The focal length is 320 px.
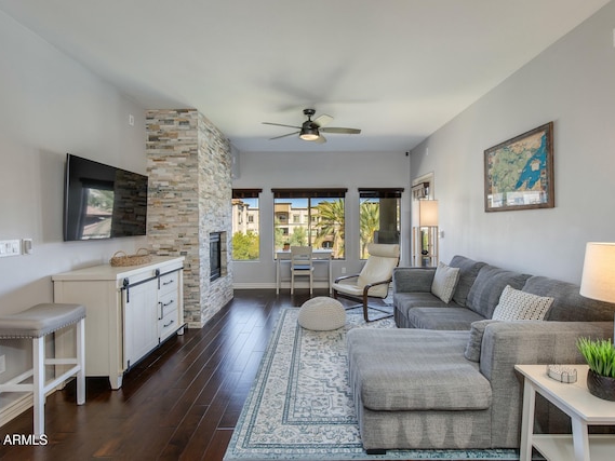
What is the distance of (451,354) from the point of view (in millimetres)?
2029

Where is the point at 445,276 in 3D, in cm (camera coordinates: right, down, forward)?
(155, 52, 357)

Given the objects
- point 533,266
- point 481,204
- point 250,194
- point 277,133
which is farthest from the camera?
point 250,194

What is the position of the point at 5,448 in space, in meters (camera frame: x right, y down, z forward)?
(-1.78, 1.29, 1.95)

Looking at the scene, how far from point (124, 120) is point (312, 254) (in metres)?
3.72

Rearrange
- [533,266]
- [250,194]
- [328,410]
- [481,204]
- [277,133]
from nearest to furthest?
[328,410]
[533,266]
[481,204]
[277,133]
[250,194]

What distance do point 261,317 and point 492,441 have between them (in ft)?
10.6

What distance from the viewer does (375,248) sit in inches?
201

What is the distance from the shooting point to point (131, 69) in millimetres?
3058

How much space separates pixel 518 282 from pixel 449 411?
1.50 metres

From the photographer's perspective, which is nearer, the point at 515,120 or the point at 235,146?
the point at 515,120

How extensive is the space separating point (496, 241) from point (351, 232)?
3.39 m

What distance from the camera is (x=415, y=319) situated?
312 cm

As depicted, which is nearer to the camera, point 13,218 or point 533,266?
point 13,218

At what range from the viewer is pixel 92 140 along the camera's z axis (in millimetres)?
3137

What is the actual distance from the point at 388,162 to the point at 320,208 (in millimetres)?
1682

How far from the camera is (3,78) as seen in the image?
88.6 inches

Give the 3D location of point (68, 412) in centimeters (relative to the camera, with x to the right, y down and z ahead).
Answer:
(-167, 128, 230)

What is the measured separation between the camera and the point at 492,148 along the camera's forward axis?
11.2 ft

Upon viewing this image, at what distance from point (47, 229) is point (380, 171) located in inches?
215

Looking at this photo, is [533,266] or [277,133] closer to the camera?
[533,266]

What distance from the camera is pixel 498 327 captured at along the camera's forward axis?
179 cm

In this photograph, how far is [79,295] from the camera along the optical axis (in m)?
2.64
